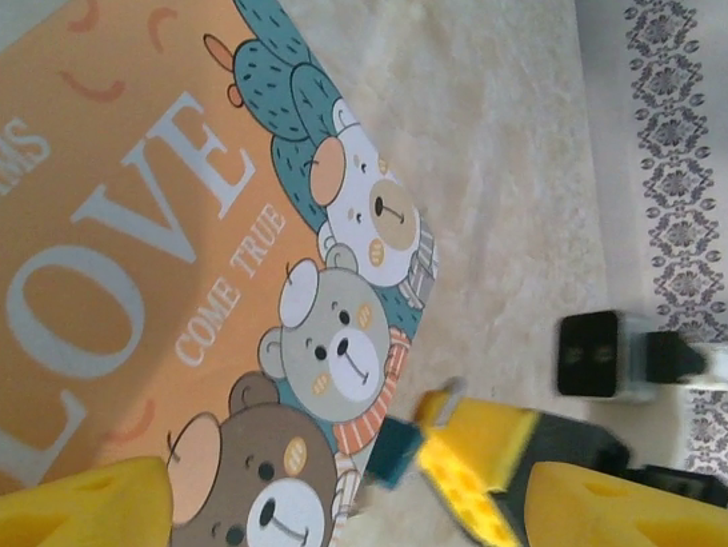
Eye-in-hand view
| depth of the spot at column 528, row 126 | 0.47 metres |
| the bear-print box at pixel column 88, row 266 distance to camera | 0.10 metres |
| closest to lens, the spot at column 426, row 87 or the spot at column 543, row 175 | The spot at column 426, row 87 |
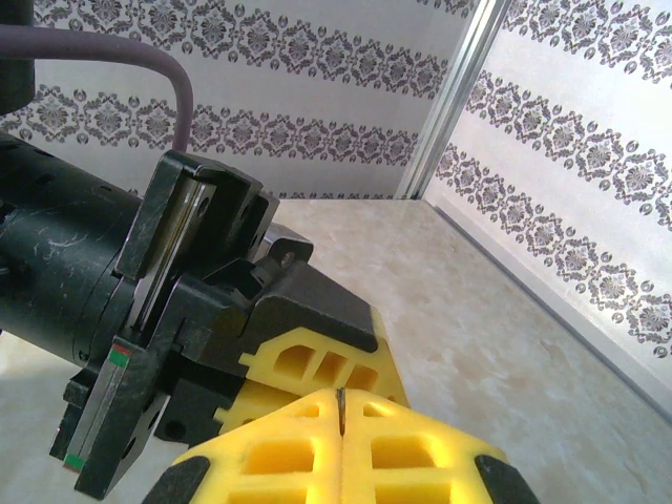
| depth of the key at pixel column 339, row 410 | 0.08 metres |
| the spot at column 19, row 236 distance to camera | 0.11 metres |
| closest to lens, the spot at column 564, row 390 or the spot at column 361, row 35 | The spot at column 564, row 390 |
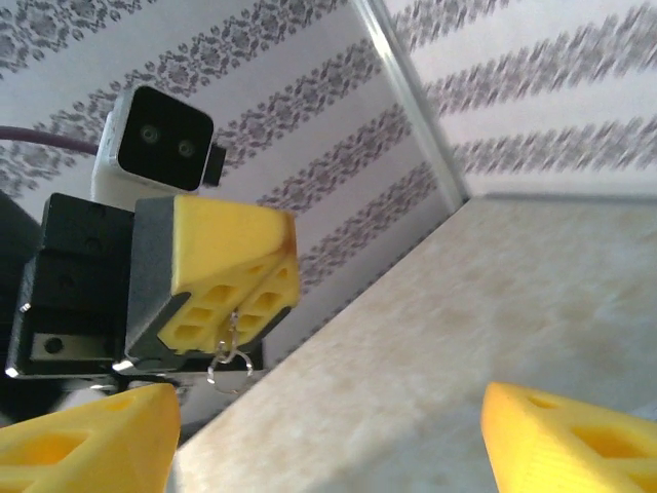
| depth of the counter at pixel column 513, row 298 | 0.53 metres |
| the spot at column 115, row 312 distance to camera | 0.16 metres |
| closest to lens, the spot at column 610, row 286 or the spot at column 116, row 368 | The spot at column 116, row 368 |
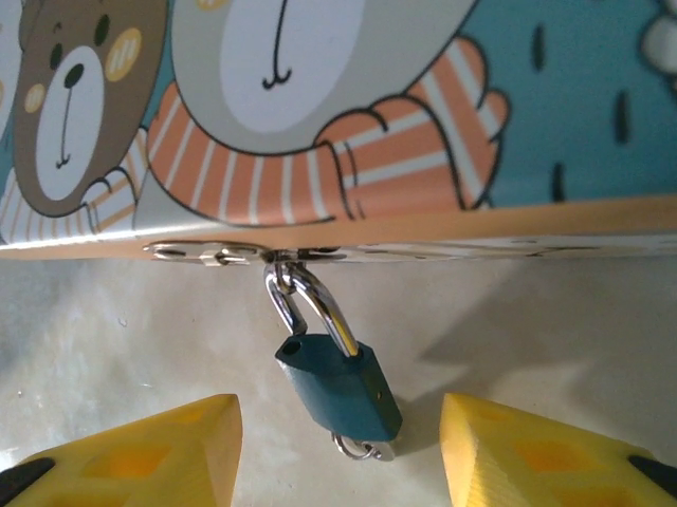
| depth of the padlock at pixel column 342, row 386 | 0.08 metres |
| the spot at column 455, row 335 distance to camera | 0.10 metres |
| closest to lens, the orange-sided bear-print box at pixel column 348, row 115 or the spot at column 205, row 449 | The orange-sided bear-print box at pixel column 348, row 115 |
